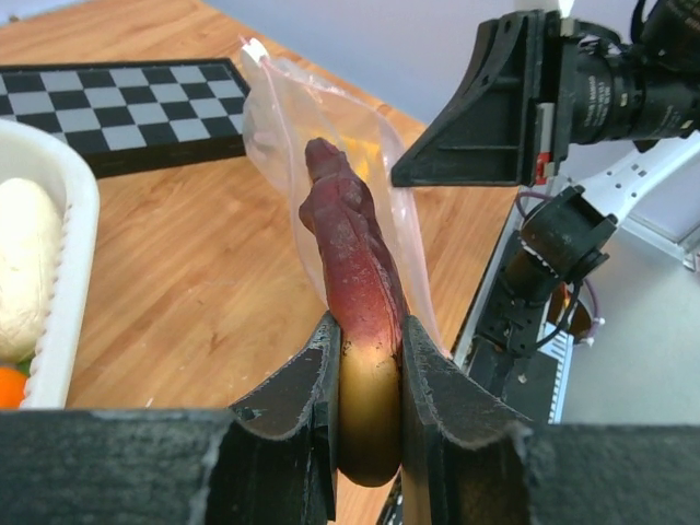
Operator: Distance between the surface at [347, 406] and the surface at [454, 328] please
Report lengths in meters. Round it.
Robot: around 0.43 metres
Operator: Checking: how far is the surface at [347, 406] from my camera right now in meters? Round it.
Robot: around 0.11 metres
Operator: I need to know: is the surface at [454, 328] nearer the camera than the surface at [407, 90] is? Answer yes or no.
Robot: yes
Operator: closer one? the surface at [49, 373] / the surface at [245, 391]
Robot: the surface at [49, 373]
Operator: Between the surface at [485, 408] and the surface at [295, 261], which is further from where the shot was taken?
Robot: the surface at [295, 261]
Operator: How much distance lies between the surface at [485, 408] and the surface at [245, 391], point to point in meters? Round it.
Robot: around 0.38 metres
